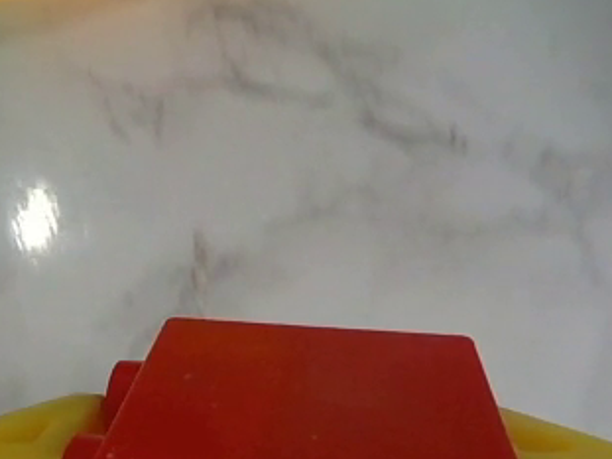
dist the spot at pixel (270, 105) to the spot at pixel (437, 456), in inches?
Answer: 6.2 in
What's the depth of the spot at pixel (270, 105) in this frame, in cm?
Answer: 22.0 cm
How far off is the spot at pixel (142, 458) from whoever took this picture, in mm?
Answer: 72 mm
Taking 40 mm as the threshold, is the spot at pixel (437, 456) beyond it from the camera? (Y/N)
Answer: Y
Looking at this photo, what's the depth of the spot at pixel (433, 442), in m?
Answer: 0.077 m
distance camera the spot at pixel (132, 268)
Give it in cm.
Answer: 22.7 cm
